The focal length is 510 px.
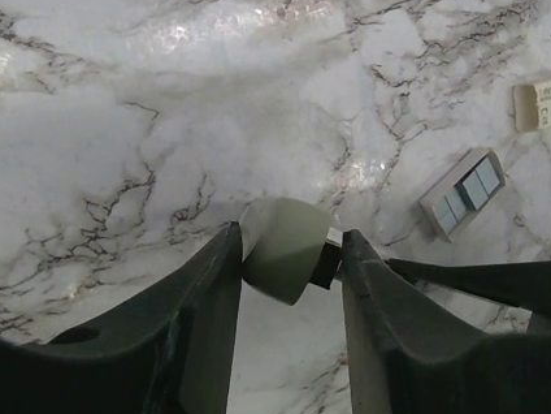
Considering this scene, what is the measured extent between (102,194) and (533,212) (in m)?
0.282

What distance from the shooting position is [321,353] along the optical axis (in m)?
0.283

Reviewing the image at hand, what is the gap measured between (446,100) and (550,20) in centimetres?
10.9

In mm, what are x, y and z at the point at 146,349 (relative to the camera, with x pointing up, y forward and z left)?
(-18, 69, 17)

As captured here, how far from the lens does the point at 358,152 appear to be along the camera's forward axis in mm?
272

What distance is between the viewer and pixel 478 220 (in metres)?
0.321

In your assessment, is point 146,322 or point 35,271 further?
point 35,271

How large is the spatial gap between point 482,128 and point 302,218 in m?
0.209

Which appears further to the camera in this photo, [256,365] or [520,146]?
[520,146]

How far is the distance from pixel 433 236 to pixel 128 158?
0.184 meters

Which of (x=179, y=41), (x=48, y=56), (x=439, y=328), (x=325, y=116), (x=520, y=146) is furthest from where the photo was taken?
(x=520, y=146)

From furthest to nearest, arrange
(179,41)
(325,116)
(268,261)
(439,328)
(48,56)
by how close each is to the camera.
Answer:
(325,116) > (179,41) > (48,56) > (268,261) > (439,328)

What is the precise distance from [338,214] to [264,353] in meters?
0.081

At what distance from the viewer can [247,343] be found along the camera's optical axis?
0.858 ft

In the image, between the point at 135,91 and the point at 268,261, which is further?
the point at 135,91

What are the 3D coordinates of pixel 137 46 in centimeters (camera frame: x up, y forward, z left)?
(6.8, 21.6, 5.8)

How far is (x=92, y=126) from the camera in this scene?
214 millimetres

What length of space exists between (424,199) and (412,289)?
0.678 feet

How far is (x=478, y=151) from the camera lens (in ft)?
0.986

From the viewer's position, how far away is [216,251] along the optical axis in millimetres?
123

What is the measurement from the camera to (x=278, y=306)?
0.267 metres

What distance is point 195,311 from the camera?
9.1 cm

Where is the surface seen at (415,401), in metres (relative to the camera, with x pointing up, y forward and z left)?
(-0.019, 0.051, -0.014)
